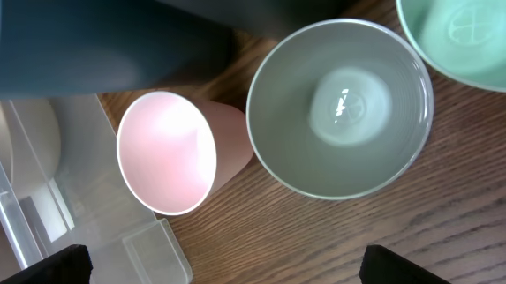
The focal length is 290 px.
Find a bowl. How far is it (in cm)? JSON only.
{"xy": [339, 111], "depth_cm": 19.5}
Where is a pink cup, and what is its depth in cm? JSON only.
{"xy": [184, 146], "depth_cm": 22.3}
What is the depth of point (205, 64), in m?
0.198
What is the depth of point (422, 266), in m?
0.188
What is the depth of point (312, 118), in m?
0.203
